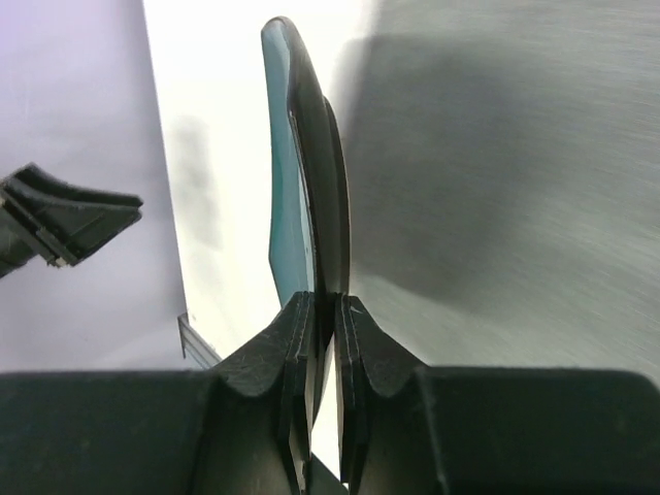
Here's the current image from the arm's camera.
Operator: Okay, the spot at pixel [60, 34] versus the spot at pixel [508, 18]: which one's closer to the camera?
Robot: The spot at pixel [508, 18]
Operator: Along the viewing direction, how far away is the spot at pixel [188, 38]?
Robot: 17.9 in
Operator: Is the spot at pixel [196, 153] nearer the camera than the spot at pixel [503, 85], or is it the reverse?
Robot: The spot at pixel [503, 85]
Operator: Please estimate how far the spot at pixel [196, 153] lies from the spot at pixel [503, 85].
Robot: 15.7 in
Operator: Given 10 in, is the spot at pixel [600, 176] nearer the camera than that? (yes/no)
Robot: Yes
